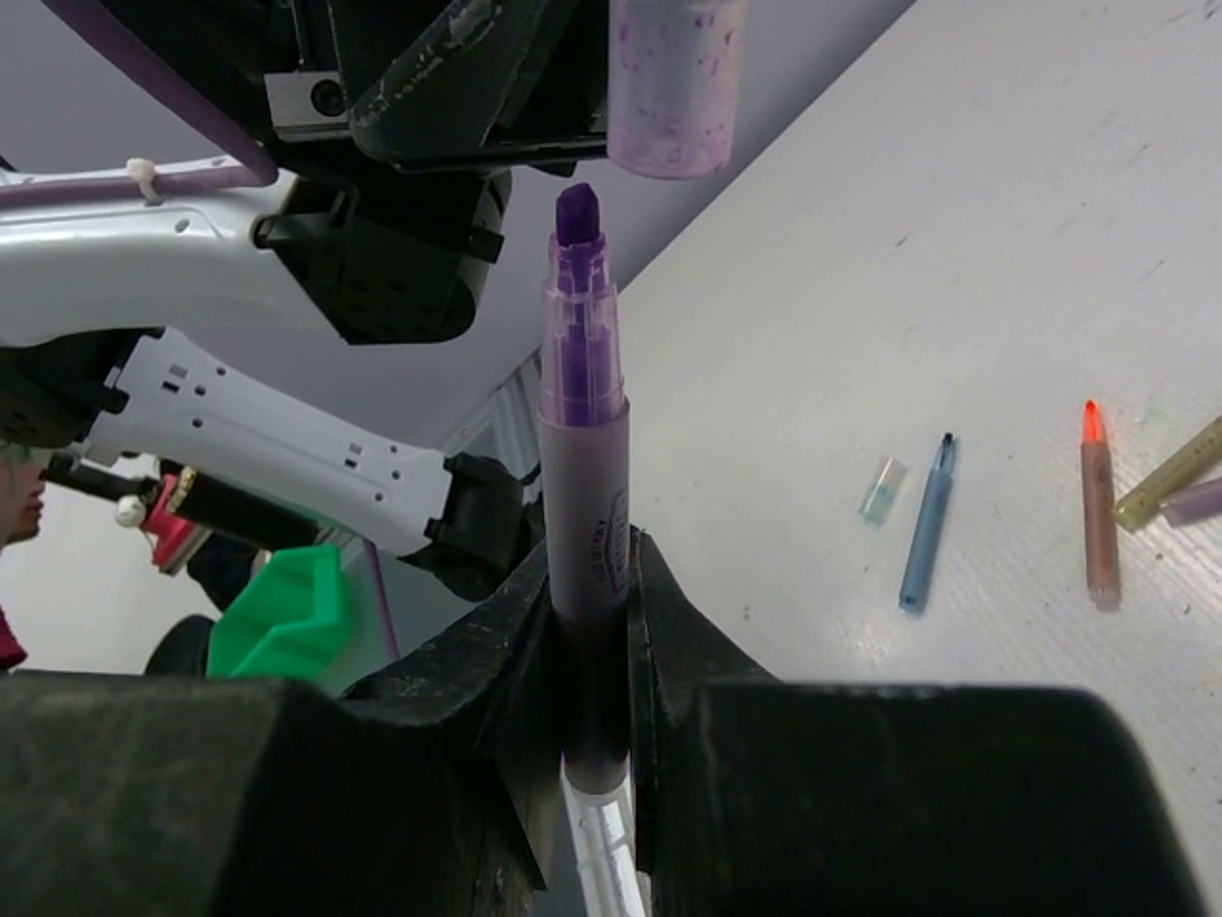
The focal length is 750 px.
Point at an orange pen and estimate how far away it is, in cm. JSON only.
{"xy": [1096, 457], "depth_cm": 37.1}
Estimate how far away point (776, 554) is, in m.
0.486
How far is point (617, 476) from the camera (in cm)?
9.7
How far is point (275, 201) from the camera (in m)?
0.261
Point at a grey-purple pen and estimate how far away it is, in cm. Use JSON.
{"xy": [583, 405], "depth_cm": 8.9}
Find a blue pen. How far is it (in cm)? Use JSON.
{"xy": [913, 591], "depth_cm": 40.4}
